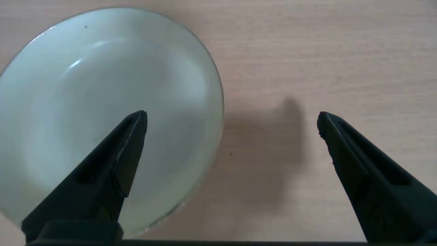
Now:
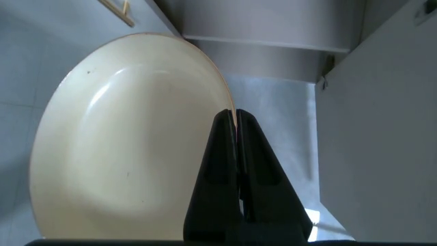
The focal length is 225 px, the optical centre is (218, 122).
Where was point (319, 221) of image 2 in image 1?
out of view
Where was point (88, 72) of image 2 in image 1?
moved
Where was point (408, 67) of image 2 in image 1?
out of view
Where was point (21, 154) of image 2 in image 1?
out of view
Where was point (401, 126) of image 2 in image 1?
out of view
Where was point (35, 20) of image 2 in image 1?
out of view
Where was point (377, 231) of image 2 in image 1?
out of view
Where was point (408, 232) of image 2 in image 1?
out of view
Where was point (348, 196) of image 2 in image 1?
out of view
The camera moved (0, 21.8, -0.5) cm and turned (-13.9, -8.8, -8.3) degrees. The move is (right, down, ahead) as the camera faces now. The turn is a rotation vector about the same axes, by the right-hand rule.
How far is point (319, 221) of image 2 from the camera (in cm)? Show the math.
Same point in image 1: out of view, so can't triangulate
Depth ≈ 81.6 cm
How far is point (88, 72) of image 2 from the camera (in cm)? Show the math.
Same point in image 1: it moved, so can't triangulate
Depth ≈ 15.8 cm
